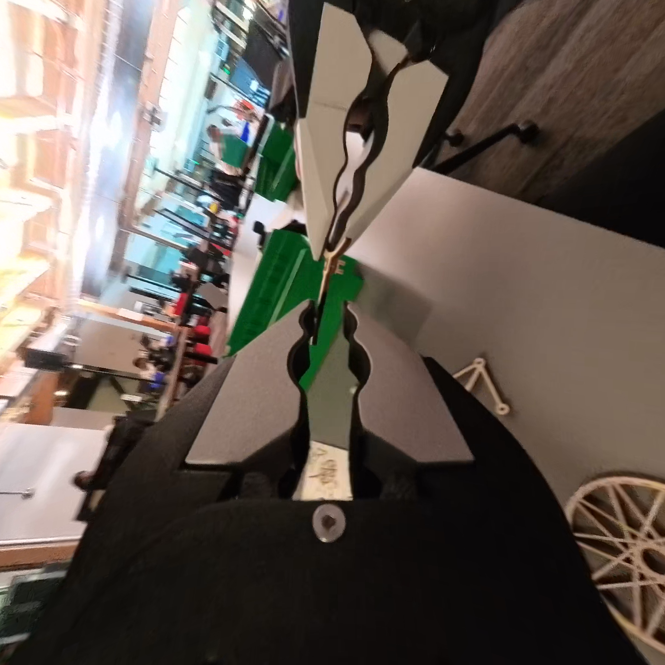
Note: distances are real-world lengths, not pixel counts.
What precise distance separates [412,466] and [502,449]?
0.075 ft

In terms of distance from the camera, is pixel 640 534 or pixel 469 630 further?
pixel 640 534

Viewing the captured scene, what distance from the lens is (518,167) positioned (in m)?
1.020

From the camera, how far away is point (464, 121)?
1.338 m

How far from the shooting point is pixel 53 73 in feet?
11.976

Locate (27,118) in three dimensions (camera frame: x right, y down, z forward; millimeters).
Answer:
(-3808, -2672, 3480)

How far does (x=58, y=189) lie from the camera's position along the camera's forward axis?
4.329 metres

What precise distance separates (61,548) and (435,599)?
17.449ft

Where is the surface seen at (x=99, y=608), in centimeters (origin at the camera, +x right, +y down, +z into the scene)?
(-3.4, 4.1, 4.1)

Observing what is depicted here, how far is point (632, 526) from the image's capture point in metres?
0.134

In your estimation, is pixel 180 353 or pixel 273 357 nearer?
pixel 273 357

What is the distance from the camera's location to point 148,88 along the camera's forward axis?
14.345 ft

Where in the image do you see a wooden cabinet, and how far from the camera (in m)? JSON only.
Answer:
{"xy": [38, 159], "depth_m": 4.086}

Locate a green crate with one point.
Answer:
[280,287]

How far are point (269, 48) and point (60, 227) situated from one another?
5.209 meters

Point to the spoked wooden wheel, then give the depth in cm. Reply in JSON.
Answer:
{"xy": [629, 561], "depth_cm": 13.2}

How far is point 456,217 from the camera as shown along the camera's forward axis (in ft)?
0.928

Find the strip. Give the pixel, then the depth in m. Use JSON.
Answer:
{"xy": [326, 278], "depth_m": 0.144}

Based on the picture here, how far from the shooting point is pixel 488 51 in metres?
1.336

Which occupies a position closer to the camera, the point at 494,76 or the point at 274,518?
the point at 274,518

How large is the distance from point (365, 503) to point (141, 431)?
2.308 metres
